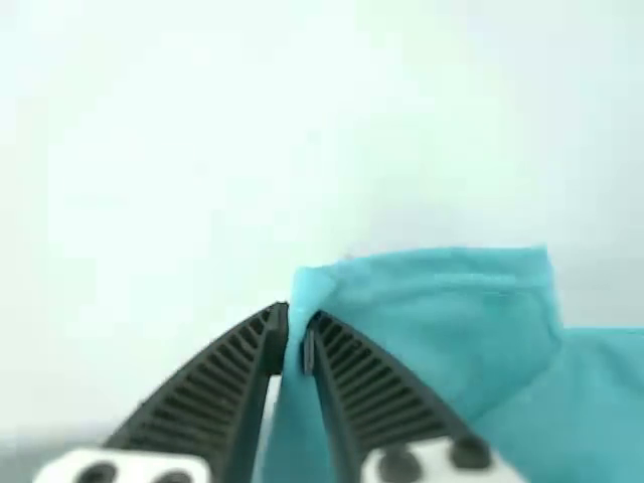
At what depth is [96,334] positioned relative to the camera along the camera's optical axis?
0.385 metres

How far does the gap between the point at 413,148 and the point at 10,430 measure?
442 mm

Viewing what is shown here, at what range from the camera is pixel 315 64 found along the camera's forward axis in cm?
31.0

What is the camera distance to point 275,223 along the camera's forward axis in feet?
1.129

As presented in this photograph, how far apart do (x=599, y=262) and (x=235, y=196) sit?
31.1 centimetres

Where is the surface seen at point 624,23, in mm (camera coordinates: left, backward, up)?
(-207, -307, 149)

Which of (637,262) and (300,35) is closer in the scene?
(300,35)

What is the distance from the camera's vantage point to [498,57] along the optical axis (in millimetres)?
312

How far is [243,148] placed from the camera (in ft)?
1.050

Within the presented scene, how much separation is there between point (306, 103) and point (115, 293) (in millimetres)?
214

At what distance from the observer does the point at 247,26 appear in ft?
0.993

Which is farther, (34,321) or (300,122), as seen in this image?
(34,321)

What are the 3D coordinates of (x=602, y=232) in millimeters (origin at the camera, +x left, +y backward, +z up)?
(-234, -378, 8)

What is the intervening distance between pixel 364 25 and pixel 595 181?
21.4 centimetres

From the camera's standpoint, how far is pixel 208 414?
0.288 feet

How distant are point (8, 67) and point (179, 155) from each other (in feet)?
0.404

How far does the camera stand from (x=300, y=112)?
315mm

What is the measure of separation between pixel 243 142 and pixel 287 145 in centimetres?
3.1

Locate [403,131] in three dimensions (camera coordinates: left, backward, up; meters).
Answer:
(-0.059, -0.322, 0.079)

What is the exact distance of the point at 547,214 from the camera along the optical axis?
36.3cm

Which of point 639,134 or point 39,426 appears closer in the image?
point 639,134
